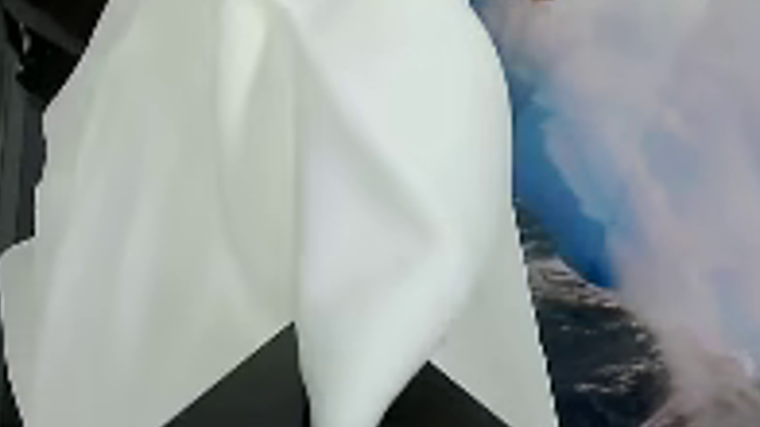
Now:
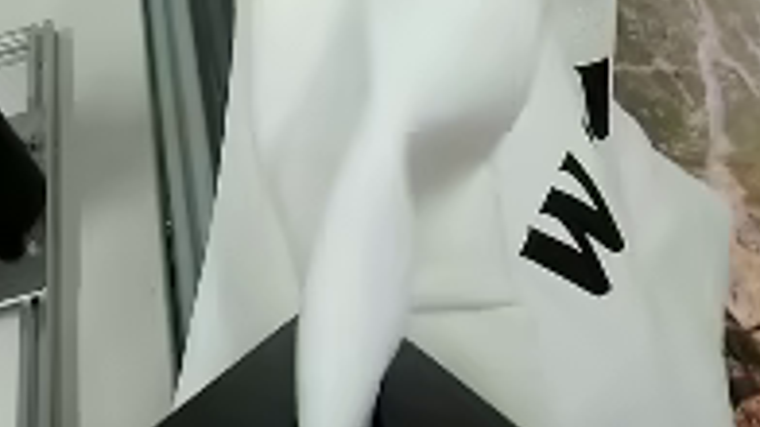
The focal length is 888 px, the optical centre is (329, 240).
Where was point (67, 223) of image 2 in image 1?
out of view
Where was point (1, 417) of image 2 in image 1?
out of view
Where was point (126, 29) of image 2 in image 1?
out of view
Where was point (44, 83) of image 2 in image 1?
out of view
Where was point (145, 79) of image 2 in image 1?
out of view
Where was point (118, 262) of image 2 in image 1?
out of view
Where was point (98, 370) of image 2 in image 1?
out of view
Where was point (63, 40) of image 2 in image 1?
out of view
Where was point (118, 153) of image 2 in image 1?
out of view
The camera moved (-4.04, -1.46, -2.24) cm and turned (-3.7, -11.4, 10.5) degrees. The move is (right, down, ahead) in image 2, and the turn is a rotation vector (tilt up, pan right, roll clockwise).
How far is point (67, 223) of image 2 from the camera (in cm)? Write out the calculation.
In image 1: out of view, so can't triangulate
Estimated depth: about 68.7 cm
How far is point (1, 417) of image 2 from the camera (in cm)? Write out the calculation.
In image 1: out of view, so can't triangulate
Estimated depth: about 58.7 cm
